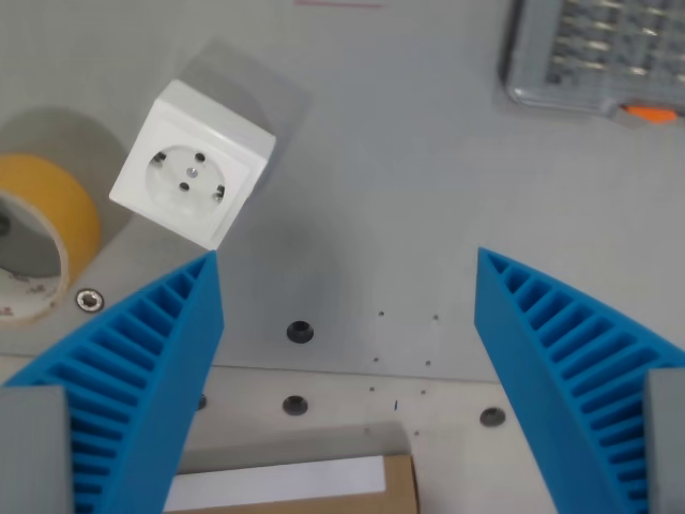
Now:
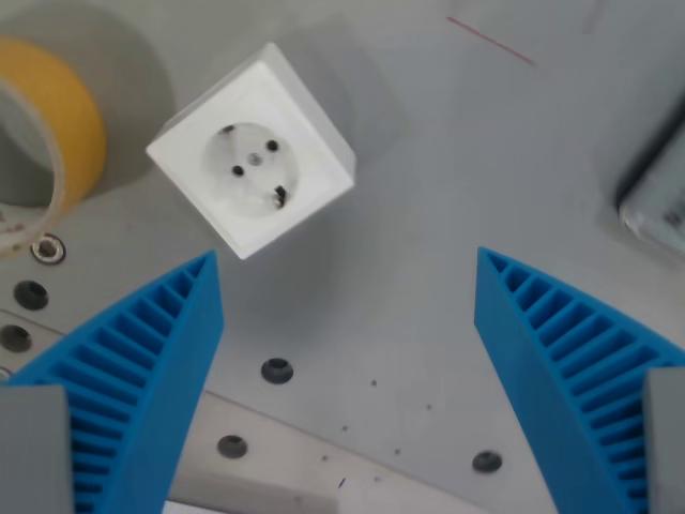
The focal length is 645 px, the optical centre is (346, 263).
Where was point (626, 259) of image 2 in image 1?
[539, 128]
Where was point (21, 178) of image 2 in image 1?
[48, 255]
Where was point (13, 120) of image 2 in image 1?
[24, 215]
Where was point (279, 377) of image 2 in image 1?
[306, 337]
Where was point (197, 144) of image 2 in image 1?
[140, 178]
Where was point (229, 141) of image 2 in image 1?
[166, 167]
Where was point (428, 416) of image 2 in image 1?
[439, 323]
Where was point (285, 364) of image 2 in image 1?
[307, 325]
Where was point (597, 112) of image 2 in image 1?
[451, 20]
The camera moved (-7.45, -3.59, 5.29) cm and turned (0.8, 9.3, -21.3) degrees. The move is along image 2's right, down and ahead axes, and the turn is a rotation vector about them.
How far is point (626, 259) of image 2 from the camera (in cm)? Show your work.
Match in image 1: (539, 128)
Lens distortion: small
With the camera's turn undone = (539, 128) rotated by (-0.8, -9.3, 21.3) degrees = (464, 199)
Parallax in x = 464 - 626 = -162 px
Pixels from centre = 464 - 346 = 118 px
Depth = (focal length × move right - pixels from centre × move ahead) / parallax = (645 × (-7.45) - 118 × 5.29) / (-162) = (-4805.25 - 624.22) / (-162) = -5429.47 / (-162) = 33.5 cm
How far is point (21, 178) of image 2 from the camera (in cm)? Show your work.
Match in image 1: (48, 255)
Lens distortion: small
With the camera's turn undone = (48, 255) rotated by (-0.8, -9.3, 21.3) degrees = (-63, 125)
Parallax in x = -63 - 21 = -84 px
Pixels from centre = -63 - 346 = -409 px
Depth = (focal length × move right - pixels from centre × move ahead) / parallax = (645 × (-7.45) - (-409) × 5.29) / (-84) = (-4805.25 - (-2163.61)) / (-84) = -2641.64 / (-84) = 31.4 cm
